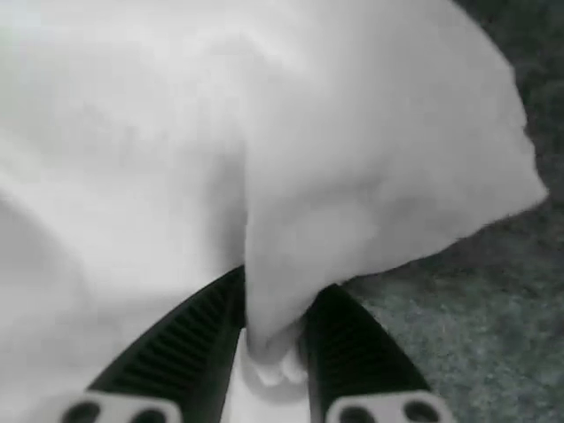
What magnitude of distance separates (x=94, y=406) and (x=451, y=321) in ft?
0.298

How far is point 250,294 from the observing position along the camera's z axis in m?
0.122

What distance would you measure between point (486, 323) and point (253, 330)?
6.6 centimetres

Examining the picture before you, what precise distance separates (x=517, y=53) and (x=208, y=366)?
0.331ft

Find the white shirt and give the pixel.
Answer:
(353, 176)

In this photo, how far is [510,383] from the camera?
0.375 feet

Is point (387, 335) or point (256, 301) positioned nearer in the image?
point (387, 335)

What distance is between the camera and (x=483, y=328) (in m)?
0.111

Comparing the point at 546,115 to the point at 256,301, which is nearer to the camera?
the point at 546,115

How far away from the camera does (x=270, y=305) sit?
12.1 centimetres

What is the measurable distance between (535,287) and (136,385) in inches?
3.99

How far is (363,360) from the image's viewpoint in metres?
0.090

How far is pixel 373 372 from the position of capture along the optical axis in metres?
0.087

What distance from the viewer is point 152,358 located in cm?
9.0

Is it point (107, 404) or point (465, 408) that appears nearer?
point (107, 404)

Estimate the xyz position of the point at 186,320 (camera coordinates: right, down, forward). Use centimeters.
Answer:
(-2.4, 2.8, 10.2)

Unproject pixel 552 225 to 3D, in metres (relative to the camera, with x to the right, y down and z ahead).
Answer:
(0.069, 0.004, 0.101)

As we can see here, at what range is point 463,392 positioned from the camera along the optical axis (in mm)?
117
